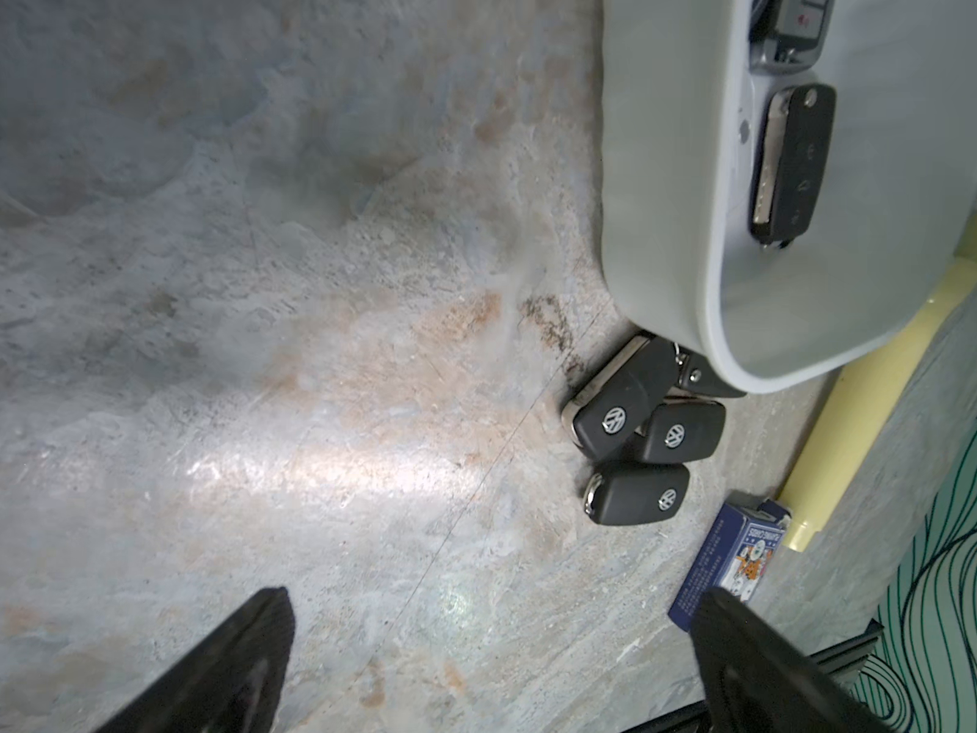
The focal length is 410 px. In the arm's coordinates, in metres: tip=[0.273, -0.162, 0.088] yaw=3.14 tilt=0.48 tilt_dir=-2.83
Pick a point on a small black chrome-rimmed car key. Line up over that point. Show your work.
Small black chrome-rimmed car key: at (681, 431)
Spot straight below the gripper: (400, 445)
Offset right in the picture ~ 0.142 m
Offset up in the picture ~ -0.019 m (as if seen from straight overhead; perspective puts the point's pixel above the landing spot)
Picture right, in the arm's axes = (cos(yaw), sin(yaw)) = (cos(3.14), sin(3.14)) = (-1.000, 0.002)
Picture up, in the arm's axes = (-sin(yaw), cos(yaw)) = (-0.002, -1.000)
Move = offset right * picture right + offset up * picture up = 0.142 * (-1.000, 0.002) + (-0.019) * (-0.002, -1.000) = (-0.142, 0.019) m
Target = tip + move = (0.273, -0.162) + (-0.142, 0.019) = (0.131, -0.143) m
Distance to move = sqrt((-0.142)**2 + 0.019**2) = 0.143 m
Lined up to begin with (within 0.02 m)? 0.143 >= 0.02, so no
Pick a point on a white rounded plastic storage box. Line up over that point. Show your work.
White rounded plastic storage box: at (791, 311)
Spot straight below the gripper: (400, 445)
Offset right in the picture ~ 0.176 m
Offset up in the picture ~ 0.041 m
Picture right, in the arm's axes = (cos(yaw), sin(yaw)) = (cos(3.14), sin(3.14)) = (-1.000, 0.002)
Picture up, in the arm's axes = (-sin(yaw), cos(yaw)) = (-0.002, -1.000)
Move = offset right * picture right + offset up * picture up = 0.176 * (-1.000, 0.002) + 0.041 * (-0.002, -1.000) = (-0.176, -0.041) m
Target = tip + move = (0.273, -0.162) + (-0.176, -0.041) = (0.097, -0.203) m
Distance to move = sqrt((-0.176)**2 + (-0.041)**2) = 0.181 m
Lined up to begin with (within 0.02 m)? 0.181 >= 0.02, so no
